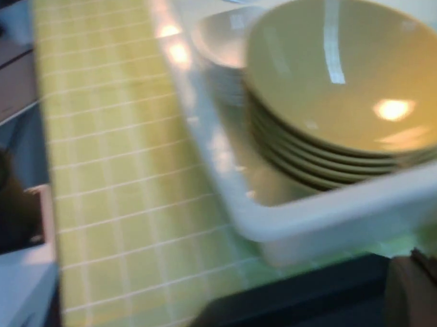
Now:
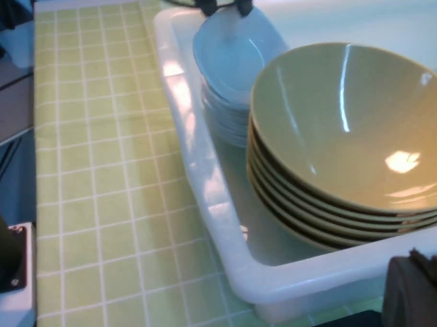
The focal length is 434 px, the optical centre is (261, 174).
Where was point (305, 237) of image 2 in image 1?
[305, 185]
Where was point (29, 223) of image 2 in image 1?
[44, 185]
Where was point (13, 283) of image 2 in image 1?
[34, 239]
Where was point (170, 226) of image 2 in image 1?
[177, 184]
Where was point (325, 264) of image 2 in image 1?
[321, 202]
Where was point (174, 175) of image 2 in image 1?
[178, 136]
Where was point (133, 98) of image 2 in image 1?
[133, 65]
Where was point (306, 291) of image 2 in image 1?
[304, 226]
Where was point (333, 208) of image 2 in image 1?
[327, 153]
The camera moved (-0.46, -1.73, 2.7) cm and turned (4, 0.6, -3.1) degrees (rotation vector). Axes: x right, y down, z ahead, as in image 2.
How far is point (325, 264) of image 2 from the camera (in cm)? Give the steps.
Same point in image 1: (321, 202)
Lens distortion: small
Corrected for the turn = (321, 202) rotated by (-4, -0.6, 3.1) degrees = (314, 236)
Parallax in y = 236 - 264 = -28 px
Pixels from centre = 236 - 174 = 62 px
Depth = (focal length × move down - pixels from centre × move ahead) / parallax = (434 × (-1.73) - 62 × 2.7) / (-28) = (-750.82 - 167.4) / (-28) = -918.22 / (-28) = 32.8 cm
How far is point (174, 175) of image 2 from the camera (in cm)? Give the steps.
Same point in image 1: (178, 136)
Lens distortion: small
Corrected for the turn = (178, 136) rotated by (-4, -0.6, 3.1) degrees = (175, 162)
Parallax in y = 162 - 175 = -13 px
Pixels from centre = 162 - 174 = -12 px
Depth = (focal length × move down - pixels from centre × move ahead) / parallax = (434 × (-1.73) - (-12) × 2.7) / (-13) = (-750.82 - (-32.4)) / (-13) = -718.42 / (-13) = 55.3 cm
